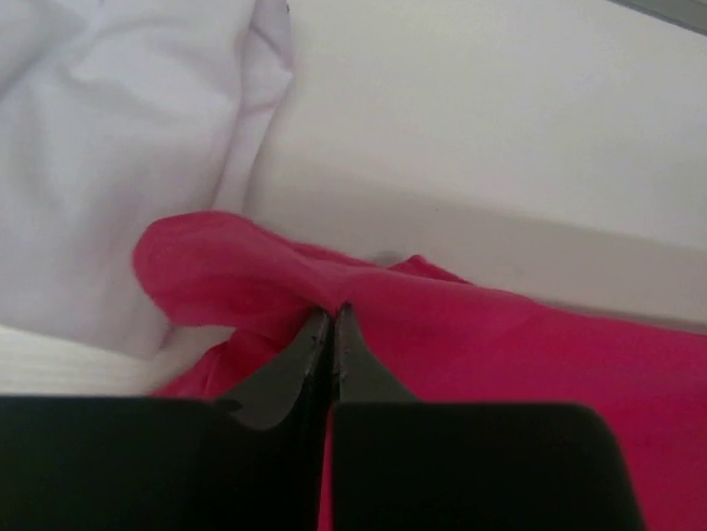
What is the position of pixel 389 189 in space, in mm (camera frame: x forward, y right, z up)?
(301, 22, 47)

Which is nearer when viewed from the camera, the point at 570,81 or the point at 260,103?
the point at 260,103

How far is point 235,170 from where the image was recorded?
0.777 feet

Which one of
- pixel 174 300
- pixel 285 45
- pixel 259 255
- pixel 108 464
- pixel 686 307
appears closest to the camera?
pixel 108 464

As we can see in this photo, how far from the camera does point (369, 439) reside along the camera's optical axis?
0.03 metres

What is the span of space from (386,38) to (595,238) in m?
0.21

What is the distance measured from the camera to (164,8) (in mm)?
200

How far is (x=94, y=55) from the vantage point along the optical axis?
198 millimetres

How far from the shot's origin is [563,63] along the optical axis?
0.35 m

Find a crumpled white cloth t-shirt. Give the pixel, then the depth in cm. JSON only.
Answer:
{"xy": [91, 116], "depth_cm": 19.4}

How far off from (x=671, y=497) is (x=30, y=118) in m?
0.45

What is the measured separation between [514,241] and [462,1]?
6.43 inches

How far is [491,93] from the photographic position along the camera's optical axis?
328 millimetres

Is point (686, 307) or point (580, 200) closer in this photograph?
point (580, 200)

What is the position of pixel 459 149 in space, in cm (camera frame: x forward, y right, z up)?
(31.9, 6.9, 7.6)

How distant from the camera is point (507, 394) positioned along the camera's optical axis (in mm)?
278

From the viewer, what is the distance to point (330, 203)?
28.8cm

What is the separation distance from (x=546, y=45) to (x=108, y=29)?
0.935 feet
